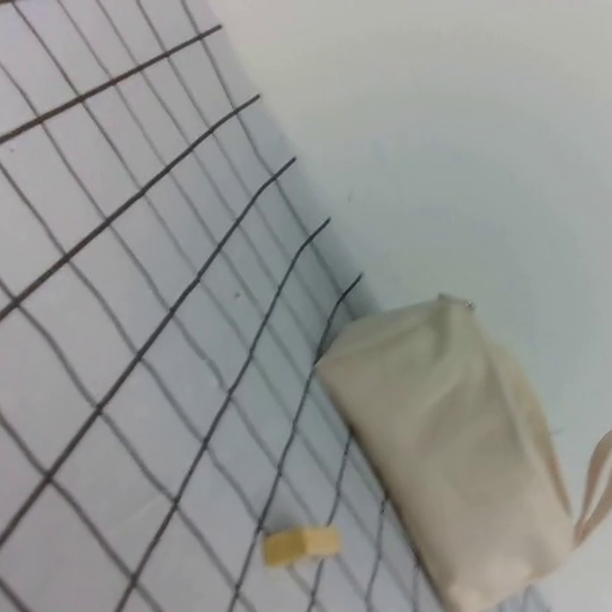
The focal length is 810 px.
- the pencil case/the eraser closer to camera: the eraser
